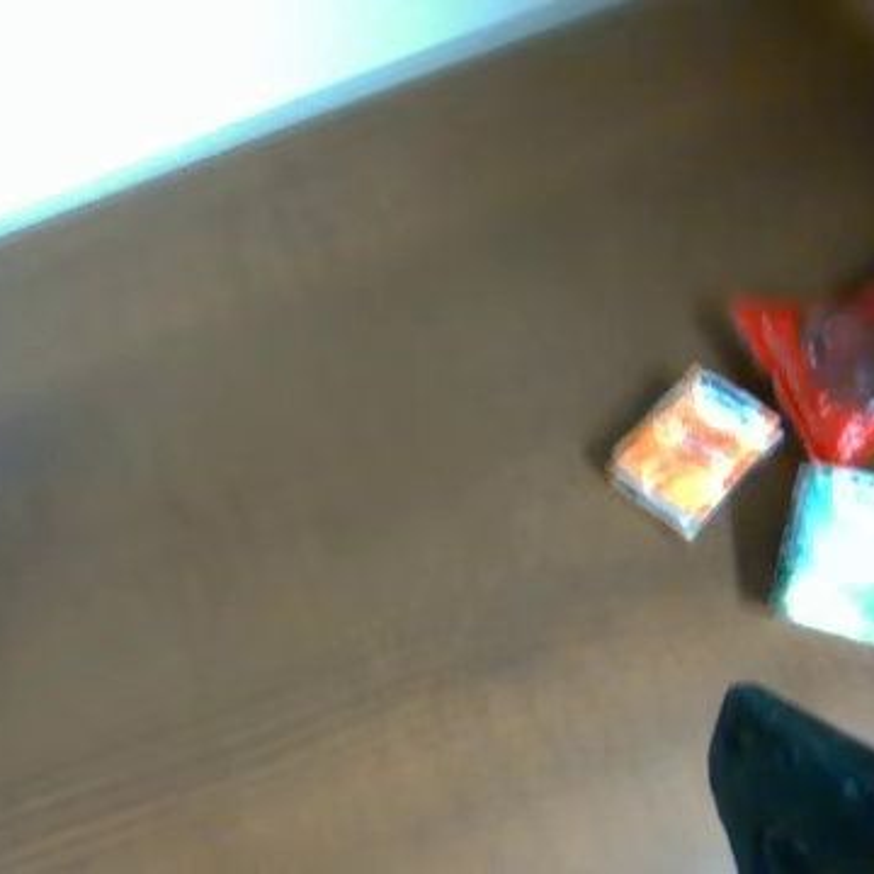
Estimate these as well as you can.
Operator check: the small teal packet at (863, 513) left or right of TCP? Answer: right
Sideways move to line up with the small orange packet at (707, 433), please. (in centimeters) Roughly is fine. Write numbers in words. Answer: twenty centimetres to the right
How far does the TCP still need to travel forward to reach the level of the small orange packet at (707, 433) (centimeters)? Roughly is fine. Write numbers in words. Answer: thirty-one centimetres
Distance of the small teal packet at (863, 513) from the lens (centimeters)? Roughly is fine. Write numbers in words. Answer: thirty-eight centimetres
